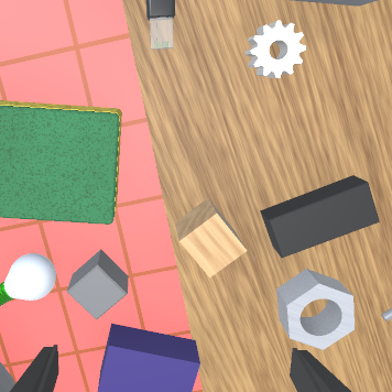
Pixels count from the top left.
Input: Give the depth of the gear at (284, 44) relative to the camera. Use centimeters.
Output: 23.4 centimeters.
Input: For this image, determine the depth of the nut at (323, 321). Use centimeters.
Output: 28.4 centimeters.
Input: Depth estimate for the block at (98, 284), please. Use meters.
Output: 0.241 meters.
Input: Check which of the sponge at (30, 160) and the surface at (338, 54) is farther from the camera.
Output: The surface at (338, 54).
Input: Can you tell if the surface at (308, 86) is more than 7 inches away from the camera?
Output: Yes.
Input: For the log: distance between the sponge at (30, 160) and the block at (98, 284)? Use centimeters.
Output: 8.0 centimeters.
